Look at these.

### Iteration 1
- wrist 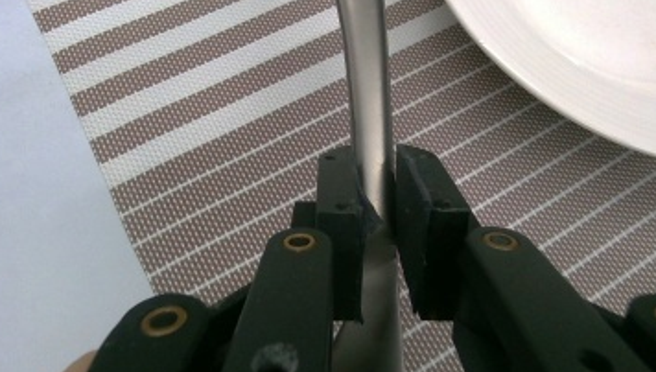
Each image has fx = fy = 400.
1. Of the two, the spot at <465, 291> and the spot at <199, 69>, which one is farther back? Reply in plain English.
The spot at <199, 69> is further.
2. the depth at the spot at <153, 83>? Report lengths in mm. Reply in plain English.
Depth: 169 mm.

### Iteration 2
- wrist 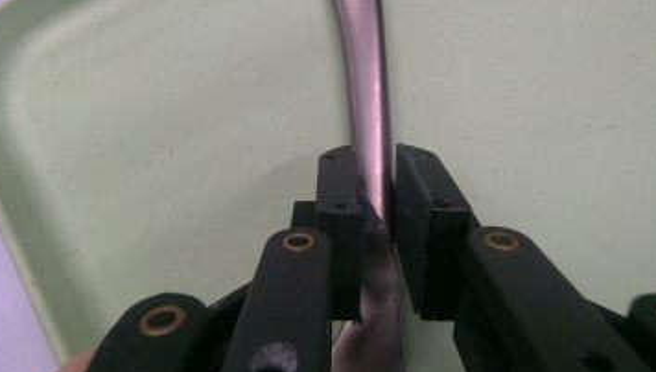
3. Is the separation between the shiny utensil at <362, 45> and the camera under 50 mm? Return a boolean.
false
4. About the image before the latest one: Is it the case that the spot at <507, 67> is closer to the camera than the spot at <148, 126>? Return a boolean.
true
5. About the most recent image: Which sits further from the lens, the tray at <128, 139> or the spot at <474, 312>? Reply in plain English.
The tray at <128, 139>, by depth.
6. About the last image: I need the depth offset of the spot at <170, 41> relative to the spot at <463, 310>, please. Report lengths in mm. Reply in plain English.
57 mm more distance.
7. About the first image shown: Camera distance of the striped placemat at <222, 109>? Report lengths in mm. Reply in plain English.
Looks like 168 mm.
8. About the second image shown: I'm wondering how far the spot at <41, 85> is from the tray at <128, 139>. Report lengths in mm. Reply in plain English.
Around 37 mm, point to point.
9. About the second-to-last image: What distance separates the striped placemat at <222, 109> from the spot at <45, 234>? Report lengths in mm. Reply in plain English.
Estimated: 82 mm.
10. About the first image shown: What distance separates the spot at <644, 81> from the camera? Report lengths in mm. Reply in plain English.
167 mm, roughly.
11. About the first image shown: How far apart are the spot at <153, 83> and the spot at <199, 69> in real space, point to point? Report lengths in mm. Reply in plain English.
Straight line: 20 mm.
